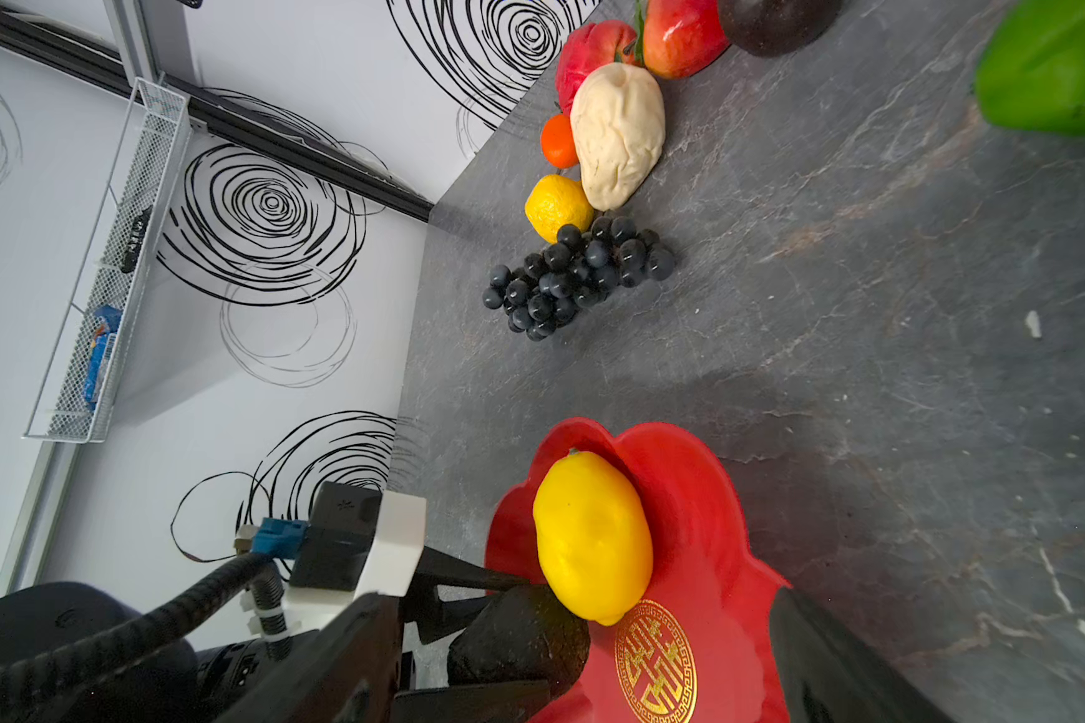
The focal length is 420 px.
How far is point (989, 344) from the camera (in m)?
0.152
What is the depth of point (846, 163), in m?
0.205
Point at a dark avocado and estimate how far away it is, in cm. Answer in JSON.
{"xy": [519, 638], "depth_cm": 22.4}
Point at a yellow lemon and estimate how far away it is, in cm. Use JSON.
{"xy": [591, 539], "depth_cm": 20.6}
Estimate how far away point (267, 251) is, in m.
0.707
